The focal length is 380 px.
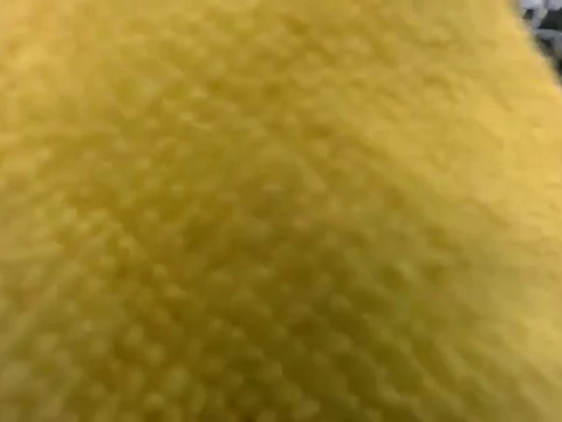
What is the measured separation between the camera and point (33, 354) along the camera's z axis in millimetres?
39

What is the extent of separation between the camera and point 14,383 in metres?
0.035

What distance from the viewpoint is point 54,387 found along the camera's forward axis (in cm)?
3.7

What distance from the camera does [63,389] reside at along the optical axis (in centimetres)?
3.7
